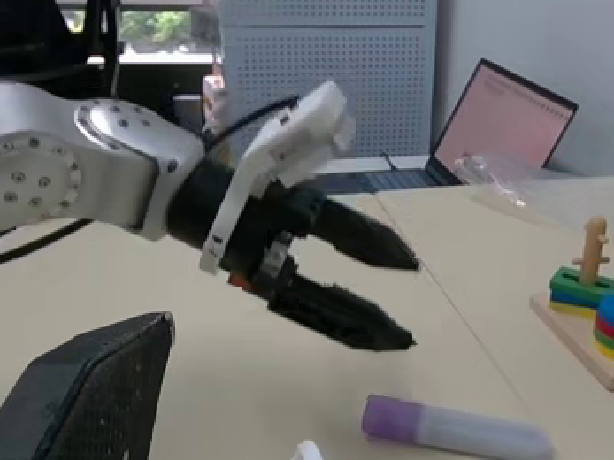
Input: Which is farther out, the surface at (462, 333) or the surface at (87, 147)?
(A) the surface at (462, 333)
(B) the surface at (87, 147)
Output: A
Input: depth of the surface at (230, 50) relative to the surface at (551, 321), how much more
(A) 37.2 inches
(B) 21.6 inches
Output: A
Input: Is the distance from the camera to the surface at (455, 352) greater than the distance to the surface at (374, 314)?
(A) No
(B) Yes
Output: B
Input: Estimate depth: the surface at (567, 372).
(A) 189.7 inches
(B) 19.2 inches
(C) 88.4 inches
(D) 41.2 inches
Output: B
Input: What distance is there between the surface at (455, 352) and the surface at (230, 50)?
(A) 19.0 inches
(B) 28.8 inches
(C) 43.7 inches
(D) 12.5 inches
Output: C
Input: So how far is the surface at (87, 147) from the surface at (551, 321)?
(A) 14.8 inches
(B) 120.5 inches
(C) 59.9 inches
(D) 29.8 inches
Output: A
